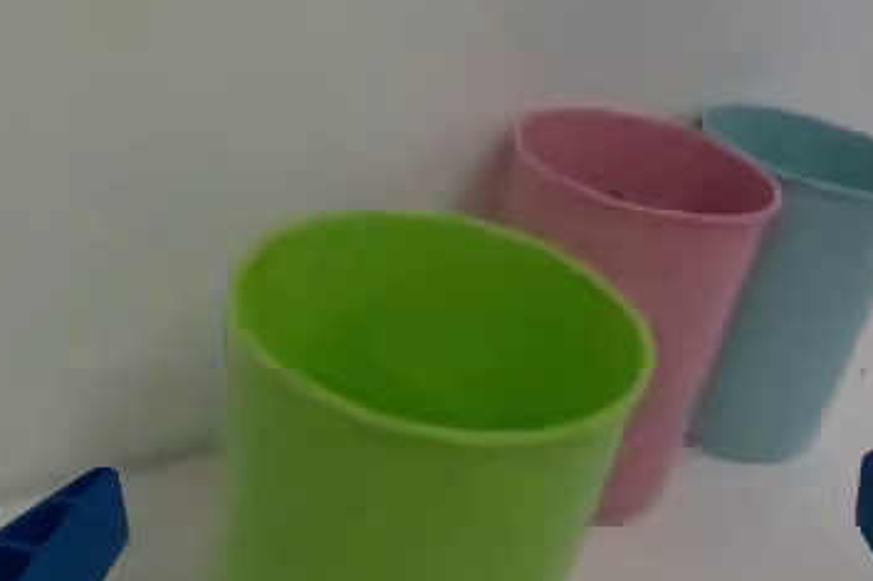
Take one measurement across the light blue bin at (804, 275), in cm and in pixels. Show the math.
Actual size ≈ 25.0 cm
Edge pixels: (807, 447), (813, 118)
Size in the image = √((813 − 807)² + (447 − 118)²) = 329 px
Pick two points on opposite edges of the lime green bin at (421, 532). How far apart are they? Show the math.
Actual size ≈ 13.7 cm
Edge pixels: (223, 518), (578, 543)
Size in the image = √((578 − 223)² + (543 − 518)²) = 356 px
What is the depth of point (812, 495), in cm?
69.2
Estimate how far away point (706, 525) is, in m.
0.642
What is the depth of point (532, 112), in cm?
62.2
